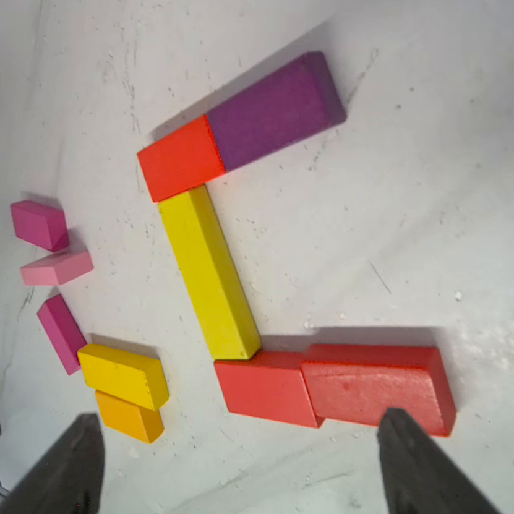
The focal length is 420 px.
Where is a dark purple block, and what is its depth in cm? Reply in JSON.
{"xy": [279, 111], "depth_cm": 17.3}
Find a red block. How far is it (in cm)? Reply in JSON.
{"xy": [362, 379], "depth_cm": 17.9}
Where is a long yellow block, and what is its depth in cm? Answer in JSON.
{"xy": [189, 214], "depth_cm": 22.1}
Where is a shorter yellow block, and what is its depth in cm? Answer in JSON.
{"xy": [123, 373], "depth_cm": 30.7}
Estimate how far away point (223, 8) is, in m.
0.195
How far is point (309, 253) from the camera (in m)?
0.198
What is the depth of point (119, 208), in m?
0.285
